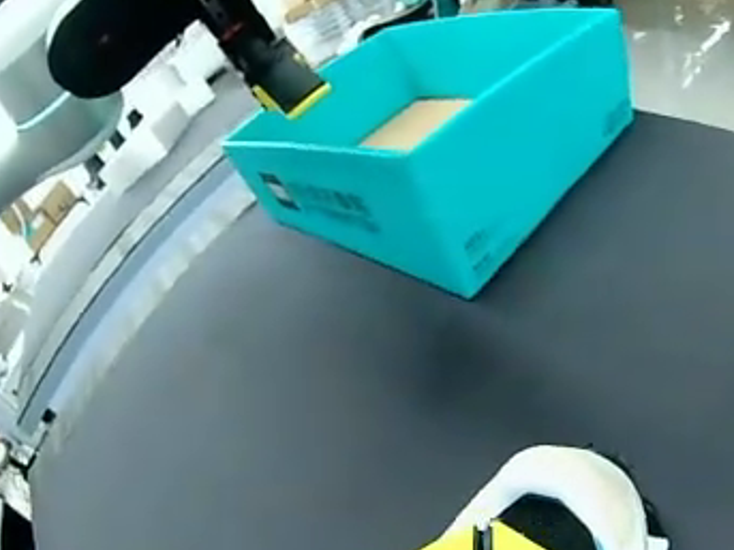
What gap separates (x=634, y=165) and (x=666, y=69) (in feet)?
7.690

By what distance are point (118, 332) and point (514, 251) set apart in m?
0.669

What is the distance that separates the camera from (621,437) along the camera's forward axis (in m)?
0.217

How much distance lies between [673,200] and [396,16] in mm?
1257

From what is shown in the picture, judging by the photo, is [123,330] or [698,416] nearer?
[698,416]

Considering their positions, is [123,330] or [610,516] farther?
[123,330]

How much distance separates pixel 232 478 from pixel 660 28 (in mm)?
3523

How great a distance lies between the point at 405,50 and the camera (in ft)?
2.010

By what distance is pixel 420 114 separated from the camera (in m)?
0.636

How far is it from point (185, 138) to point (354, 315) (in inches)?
61.08

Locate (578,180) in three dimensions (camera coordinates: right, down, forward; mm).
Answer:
(194, -96, 388)

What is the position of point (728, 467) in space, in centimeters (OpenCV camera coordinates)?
(19.5, 10.1, 17.0)

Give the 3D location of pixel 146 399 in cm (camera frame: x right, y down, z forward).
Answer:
(-28.9, 13.8, 51.2)

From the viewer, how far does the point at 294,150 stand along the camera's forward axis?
0.381 metres

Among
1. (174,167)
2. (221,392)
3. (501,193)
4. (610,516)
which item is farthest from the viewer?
(174,167)

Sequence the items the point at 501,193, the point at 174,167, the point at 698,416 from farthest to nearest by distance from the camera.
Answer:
the point at 174,167 > the point at 501,193 > the point at 698,416

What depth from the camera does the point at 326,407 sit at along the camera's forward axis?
13.69 inches

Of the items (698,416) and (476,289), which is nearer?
(698,416)

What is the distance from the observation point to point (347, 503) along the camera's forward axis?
0.280 meters

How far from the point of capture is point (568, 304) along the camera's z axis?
30.1cm

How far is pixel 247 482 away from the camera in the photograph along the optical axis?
0.339m

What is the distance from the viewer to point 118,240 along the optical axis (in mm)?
1142

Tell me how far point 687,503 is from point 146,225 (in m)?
1.193
